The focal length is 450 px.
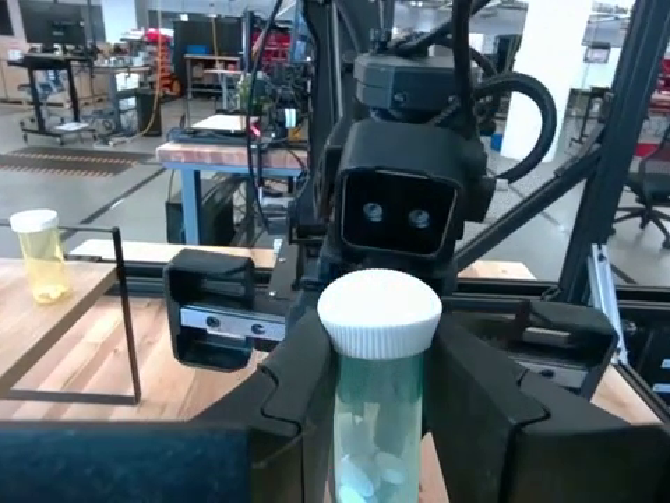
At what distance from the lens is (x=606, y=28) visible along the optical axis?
14.427 ft

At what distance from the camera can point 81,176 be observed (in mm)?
3883

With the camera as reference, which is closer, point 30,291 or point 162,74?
point 30,291

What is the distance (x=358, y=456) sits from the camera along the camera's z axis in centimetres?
9.9

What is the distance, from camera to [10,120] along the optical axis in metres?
5.280

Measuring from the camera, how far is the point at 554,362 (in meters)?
0.175

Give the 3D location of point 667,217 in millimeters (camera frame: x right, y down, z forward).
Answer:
(2461, -253, 3264)

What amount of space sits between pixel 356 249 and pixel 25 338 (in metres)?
0.223

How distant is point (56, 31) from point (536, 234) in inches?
208.45

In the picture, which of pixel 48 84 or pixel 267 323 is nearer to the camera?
pixel 267 323

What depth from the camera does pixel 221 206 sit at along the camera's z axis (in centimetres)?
210.7

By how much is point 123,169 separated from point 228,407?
14.982 ft

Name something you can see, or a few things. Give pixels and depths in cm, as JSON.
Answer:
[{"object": "teal bottle", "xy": [378, 384], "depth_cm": 9.2}]

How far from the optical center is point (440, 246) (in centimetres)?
20.0

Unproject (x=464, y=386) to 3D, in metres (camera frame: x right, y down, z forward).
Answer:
(0.022, 0.023, 0.075)

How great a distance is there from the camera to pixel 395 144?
194 mm

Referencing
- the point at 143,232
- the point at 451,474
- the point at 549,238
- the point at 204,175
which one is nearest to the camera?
the point at 451,474

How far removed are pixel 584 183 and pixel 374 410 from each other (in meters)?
0.614
